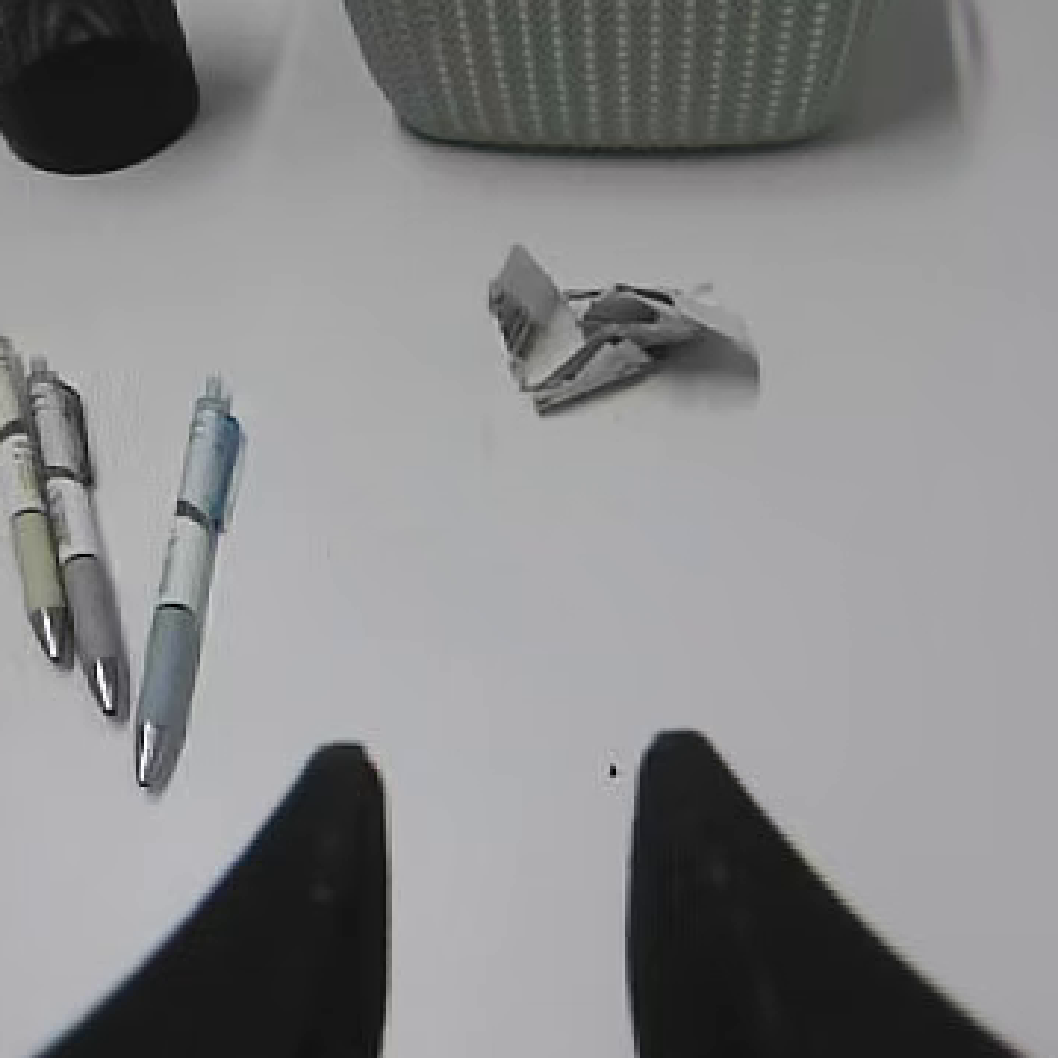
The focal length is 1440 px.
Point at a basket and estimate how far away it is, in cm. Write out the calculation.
Position in the image: (576, 25)
Edge pixels: (355, 25), (873, 25)
Size in the image = 873 - 355 = 518 px
Real size: about 17.2 cm
Distance = focal length * real size / size in the image = 1440 * 17.2 / 518 = 47.8 cm
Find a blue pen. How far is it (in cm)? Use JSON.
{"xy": [216, 443], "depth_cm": 43.3}
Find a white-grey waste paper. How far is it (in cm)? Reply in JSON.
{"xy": [576, 343], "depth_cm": 45.1}
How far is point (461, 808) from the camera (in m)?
0.361
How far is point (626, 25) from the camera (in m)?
0.466
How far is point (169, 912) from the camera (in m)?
0.350
